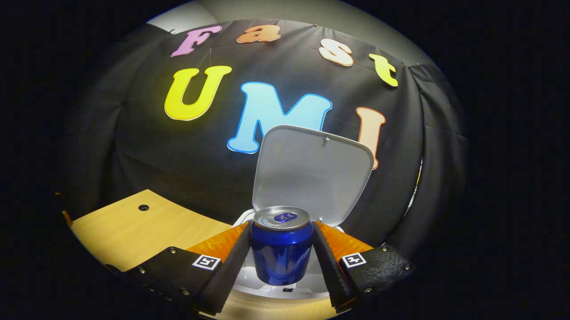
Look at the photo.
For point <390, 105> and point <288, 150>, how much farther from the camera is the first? 0.255m.
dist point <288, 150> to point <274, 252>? 0.170m.
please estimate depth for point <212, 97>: 0.427m.
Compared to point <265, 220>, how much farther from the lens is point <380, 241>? 0.420m.
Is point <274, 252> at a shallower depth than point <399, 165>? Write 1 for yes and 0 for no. 1
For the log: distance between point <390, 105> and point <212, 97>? 0.796m.
